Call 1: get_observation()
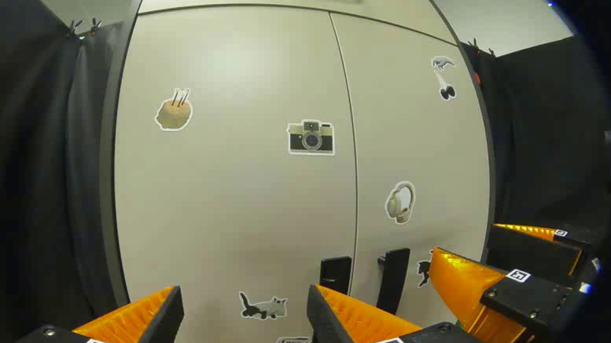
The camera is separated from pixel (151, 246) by 200 millimeters.
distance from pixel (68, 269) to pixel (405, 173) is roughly 742 millimeters
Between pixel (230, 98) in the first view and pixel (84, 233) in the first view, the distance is 558 millimeters.
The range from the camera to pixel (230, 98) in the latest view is 233 millimeters.
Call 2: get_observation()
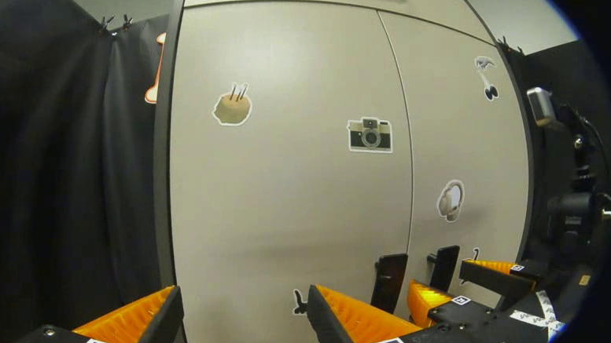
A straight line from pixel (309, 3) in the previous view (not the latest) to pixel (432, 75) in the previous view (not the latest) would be 205 millimeters long.
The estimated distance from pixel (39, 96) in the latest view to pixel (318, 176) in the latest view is 594 millimeters.
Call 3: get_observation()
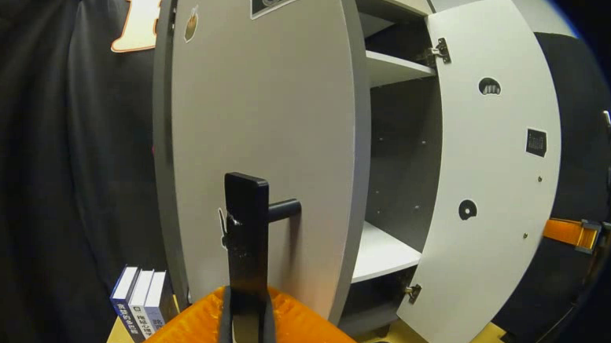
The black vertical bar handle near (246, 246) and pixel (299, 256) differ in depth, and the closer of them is the black vertical bar handle near (246, 246).
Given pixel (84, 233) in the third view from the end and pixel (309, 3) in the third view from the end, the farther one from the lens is pixel (84, 233) in the third view from the end.
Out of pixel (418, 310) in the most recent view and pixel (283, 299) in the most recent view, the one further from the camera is pixel (418, 310) in the most recent view.
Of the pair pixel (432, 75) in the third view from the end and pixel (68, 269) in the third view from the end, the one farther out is pixel (68, 269) in the third view from the end.
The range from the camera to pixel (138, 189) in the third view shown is 534 millimeters.
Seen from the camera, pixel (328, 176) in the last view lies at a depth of 111 millimeters.
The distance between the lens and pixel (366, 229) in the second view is 245 millimeters.
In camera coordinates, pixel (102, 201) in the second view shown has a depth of 478 millimeters.
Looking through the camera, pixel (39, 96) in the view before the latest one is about 280 millimeters away.
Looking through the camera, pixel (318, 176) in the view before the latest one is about 240 millimeters away.
